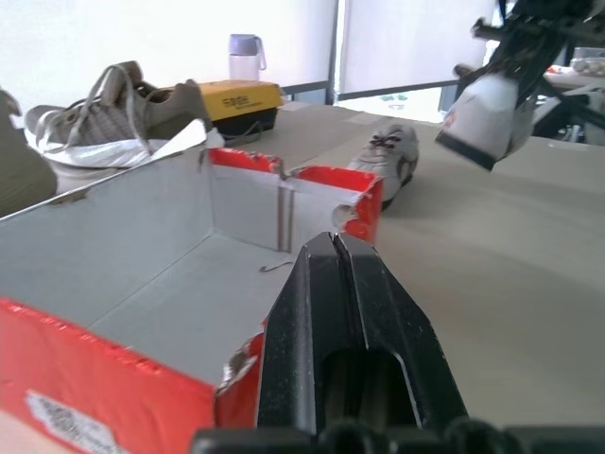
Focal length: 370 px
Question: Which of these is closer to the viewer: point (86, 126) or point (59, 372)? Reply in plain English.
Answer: Point (59, 372) is closest.

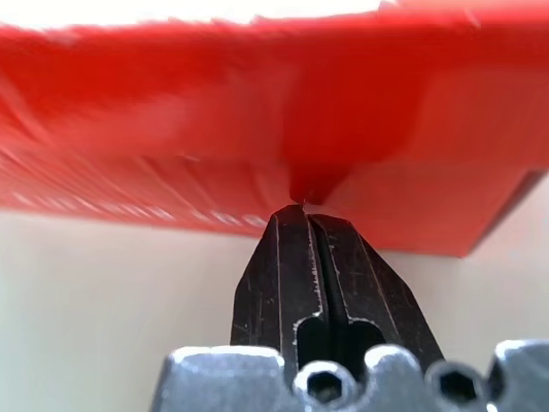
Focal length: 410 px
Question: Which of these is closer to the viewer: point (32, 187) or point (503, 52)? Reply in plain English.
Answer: Point (503, 52) is closest.

